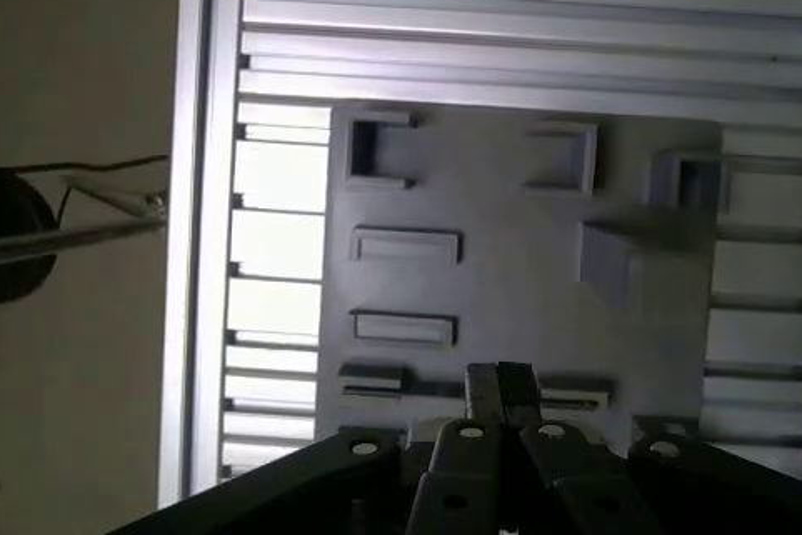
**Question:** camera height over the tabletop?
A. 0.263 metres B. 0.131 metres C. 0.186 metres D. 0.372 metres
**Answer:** D

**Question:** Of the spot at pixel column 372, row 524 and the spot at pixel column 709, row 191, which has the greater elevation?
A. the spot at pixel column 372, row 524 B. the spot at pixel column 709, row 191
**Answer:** A

